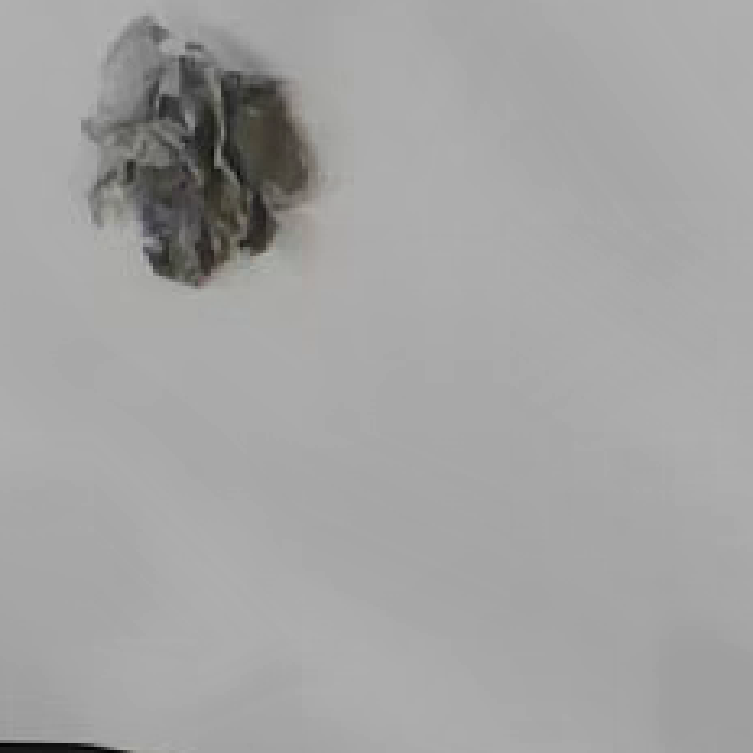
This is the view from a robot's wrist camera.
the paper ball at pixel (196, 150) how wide about 3.7 centimetres
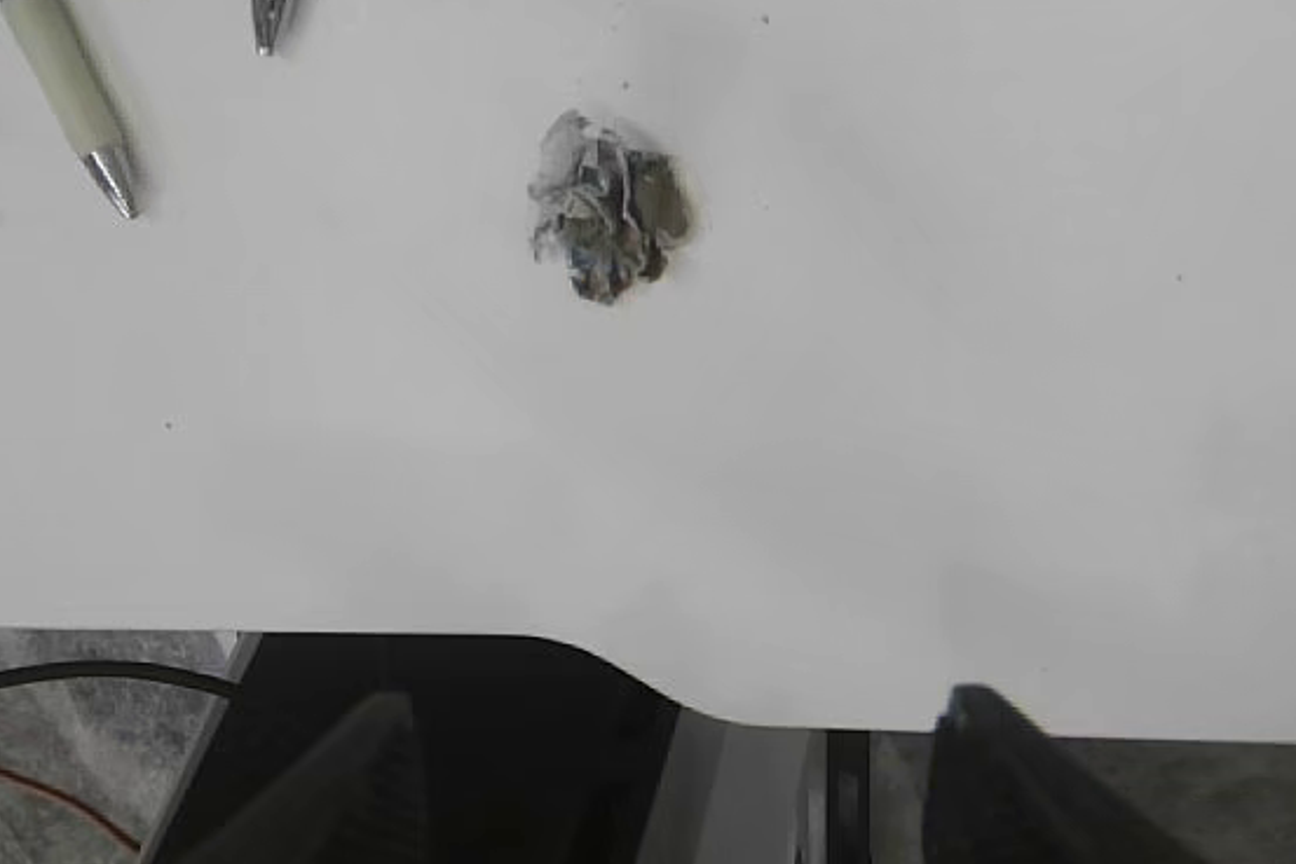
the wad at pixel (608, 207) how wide about 3.7 centimetres
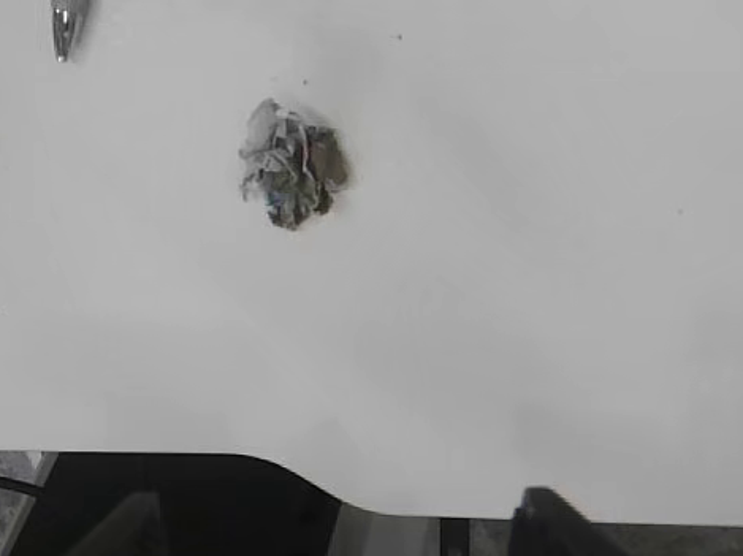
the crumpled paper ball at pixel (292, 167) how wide about 3.6 centimetres
